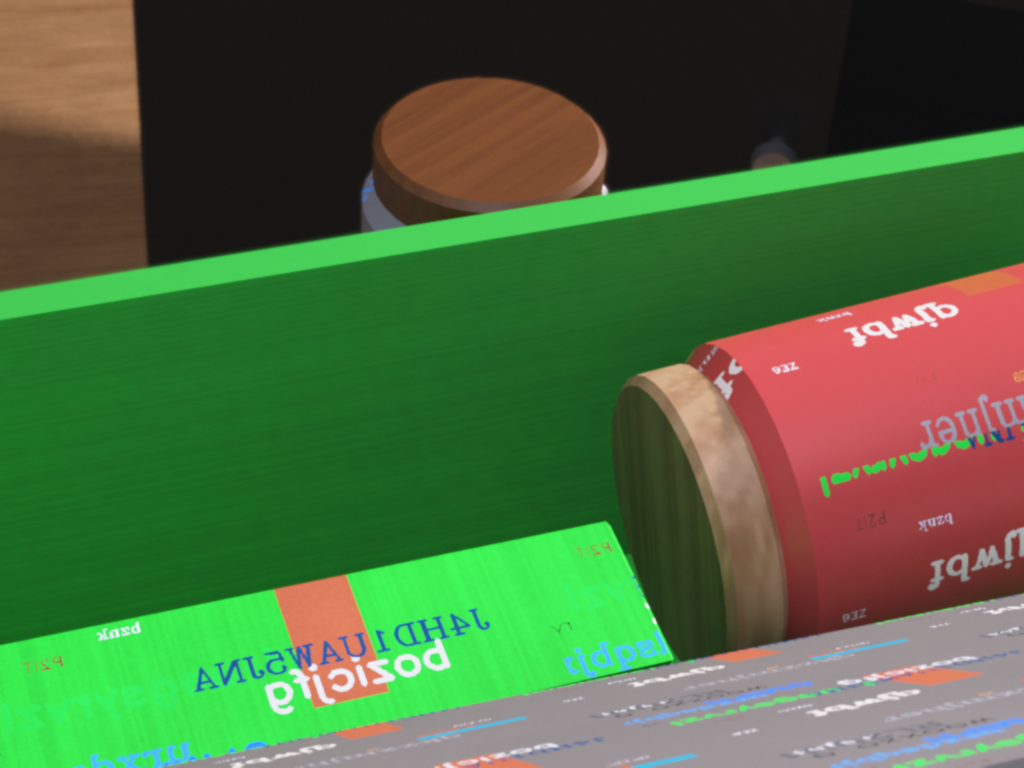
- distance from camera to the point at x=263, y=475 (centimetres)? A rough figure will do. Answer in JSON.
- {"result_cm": 57}
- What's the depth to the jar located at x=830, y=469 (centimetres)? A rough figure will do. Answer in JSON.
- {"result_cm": 51}
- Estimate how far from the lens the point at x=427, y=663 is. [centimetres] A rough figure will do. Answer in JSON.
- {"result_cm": 47}
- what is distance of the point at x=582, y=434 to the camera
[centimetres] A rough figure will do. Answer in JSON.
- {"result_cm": 59}
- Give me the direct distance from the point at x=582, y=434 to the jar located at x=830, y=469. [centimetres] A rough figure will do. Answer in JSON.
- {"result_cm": 10}
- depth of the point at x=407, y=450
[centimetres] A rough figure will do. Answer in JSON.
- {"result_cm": 58}
